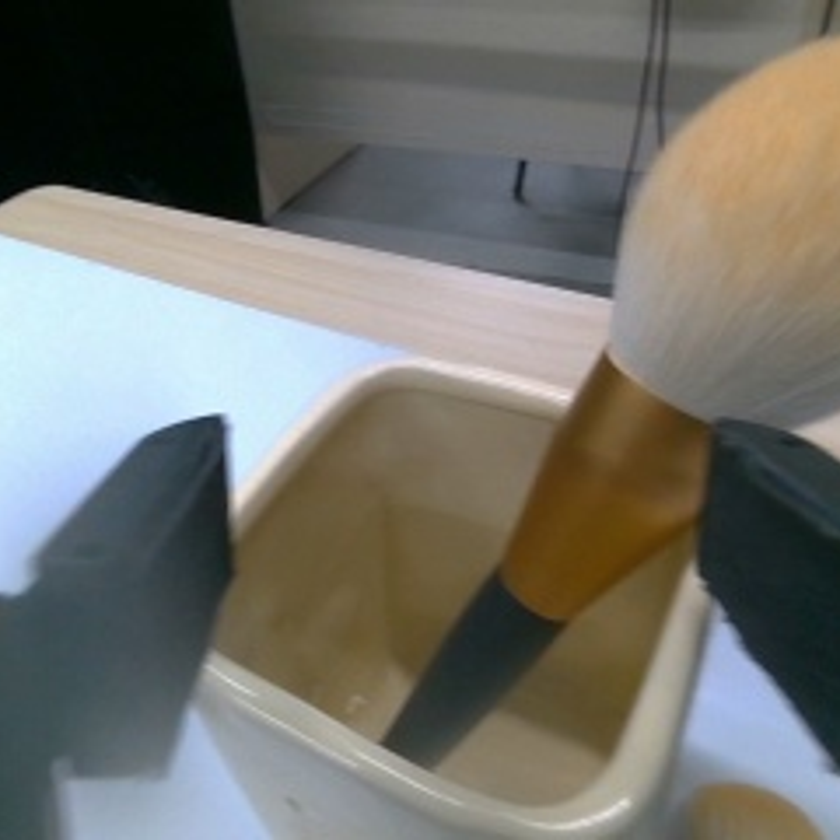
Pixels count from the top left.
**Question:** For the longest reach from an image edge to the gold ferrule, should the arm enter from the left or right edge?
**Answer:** Left

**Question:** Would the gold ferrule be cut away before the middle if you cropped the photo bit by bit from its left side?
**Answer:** No

